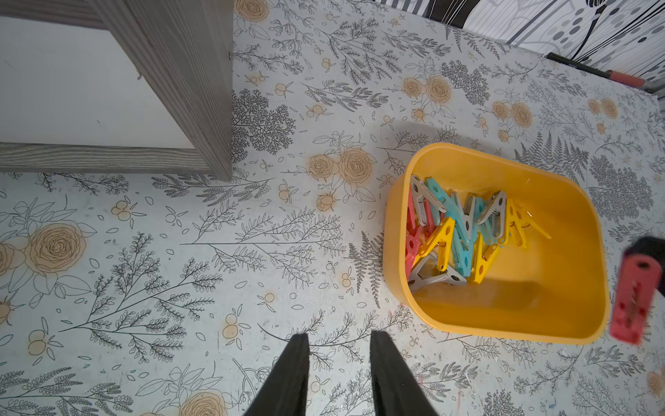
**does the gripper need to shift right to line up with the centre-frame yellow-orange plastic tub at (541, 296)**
Yes

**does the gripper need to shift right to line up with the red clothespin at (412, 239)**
Yes

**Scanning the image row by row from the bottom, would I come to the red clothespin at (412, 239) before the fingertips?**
No

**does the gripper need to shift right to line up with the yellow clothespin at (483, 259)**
Yes

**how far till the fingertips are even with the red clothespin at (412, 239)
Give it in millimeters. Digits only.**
146

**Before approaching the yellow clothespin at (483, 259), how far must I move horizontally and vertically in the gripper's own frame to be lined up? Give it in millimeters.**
right: 176 / down: 87

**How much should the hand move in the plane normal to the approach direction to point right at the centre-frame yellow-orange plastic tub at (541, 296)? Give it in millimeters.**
right: 262 / down: 139

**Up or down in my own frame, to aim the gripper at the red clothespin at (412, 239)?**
down

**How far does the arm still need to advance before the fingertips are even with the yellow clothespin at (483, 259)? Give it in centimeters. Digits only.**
15.8

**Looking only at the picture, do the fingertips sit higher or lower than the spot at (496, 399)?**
Higher

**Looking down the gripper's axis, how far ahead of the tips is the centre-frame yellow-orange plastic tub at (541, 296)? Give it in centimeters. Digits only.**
15.3

